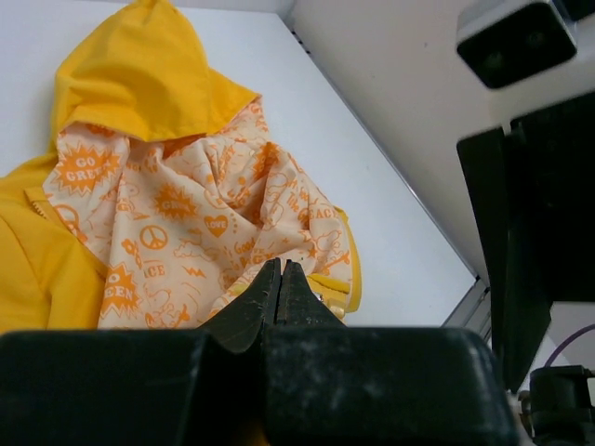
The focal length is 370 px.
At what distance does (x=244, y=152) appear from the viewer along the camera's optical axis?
43.0 centimetres

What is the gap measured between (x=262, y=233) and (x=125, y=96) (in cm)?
21.9

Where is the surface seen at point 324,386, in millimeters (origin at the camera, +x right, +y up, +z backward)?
(2, -14, -31)

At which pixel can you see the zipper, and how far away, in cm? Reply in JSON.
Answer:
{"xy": [327, 286], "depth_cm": 34.7}

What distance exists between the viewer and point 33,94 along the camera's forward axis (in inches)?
16.25

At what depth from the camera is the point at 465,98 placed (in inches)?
25.79

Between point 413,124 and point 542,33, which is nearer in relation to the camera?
point 542,33

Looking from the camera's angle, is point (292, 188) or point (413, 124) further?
point (413, 124)

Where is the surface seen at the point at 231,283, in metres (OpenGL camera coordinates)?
(-0.079, -0.069, -0.416)

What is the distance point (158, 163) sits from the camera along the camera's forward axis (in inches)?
15.95

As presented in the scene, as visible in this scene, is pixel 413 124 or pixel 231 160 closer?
pixel 231 160

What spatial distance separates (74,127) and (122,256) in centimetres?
15.7

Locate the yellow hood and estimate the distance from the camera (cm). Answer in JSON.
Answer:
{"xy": [139, 84], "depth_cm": 40.1}

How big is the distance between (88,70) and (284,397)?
18.30 inches

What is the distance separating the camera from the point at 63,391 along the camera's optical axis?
1.22 inches

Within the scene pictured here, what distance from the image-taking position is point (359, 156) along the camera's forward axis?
69.1 cm

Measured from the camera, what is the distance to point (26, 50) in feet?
1.424

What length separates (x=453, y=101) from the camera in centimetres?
67.0

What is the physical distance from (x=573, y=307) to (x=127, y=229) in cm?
76.4
